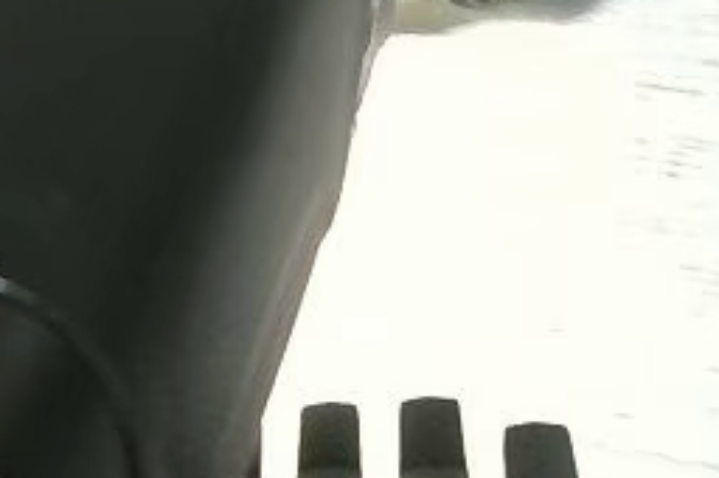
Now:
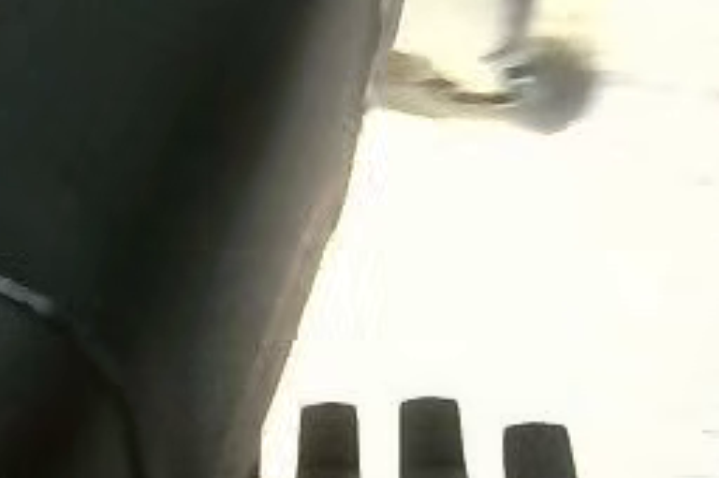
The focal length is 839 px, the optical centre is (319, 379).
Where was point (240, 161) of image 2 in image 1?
on the gripper
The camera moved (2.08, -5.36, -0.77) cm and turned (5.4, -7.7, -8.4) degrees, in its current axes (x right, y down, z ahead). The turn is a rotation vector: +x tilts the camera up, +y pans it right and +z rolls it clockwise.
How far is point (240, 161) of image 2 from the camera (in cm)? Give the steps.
Match in image 1: it moves with the camera, so can't triangulate
Estimated depth ≈ 6.5 cm
